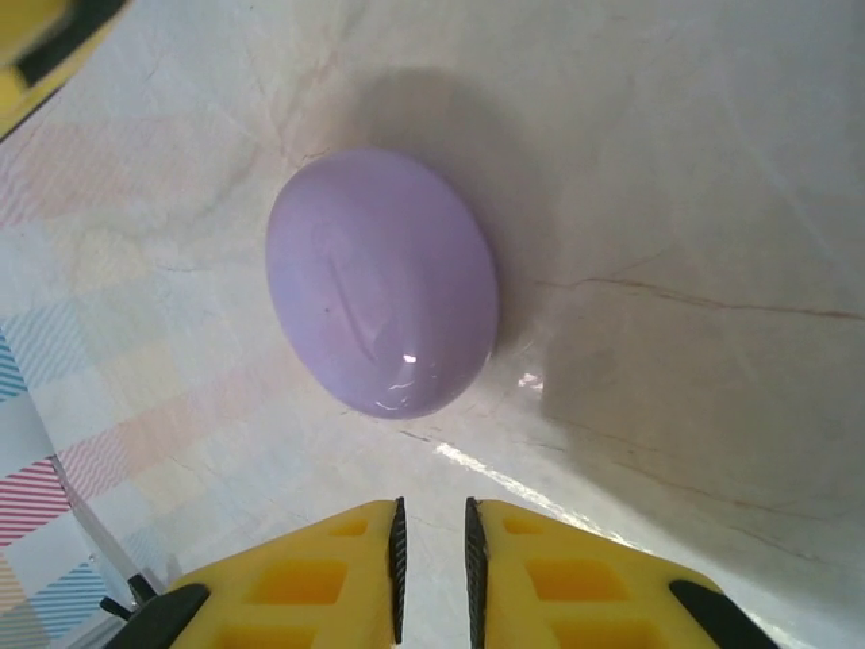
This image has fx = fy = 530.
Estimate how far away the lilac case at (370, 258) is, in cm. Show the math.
Physical size: about 4.6 cm
Edge pixels: (320, 158), (444, 404)
Size in pixels = sqrt((444 - 320)^2 + (404 - 158)^2) = 275 px
Depth = focal length * physical size / size in pixels = 530 * 4.6 / 275 = 8.9 cm
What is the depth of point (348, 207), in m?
0.083
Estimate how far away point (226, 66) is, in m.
0.121
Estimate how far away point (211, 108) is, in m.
0.131
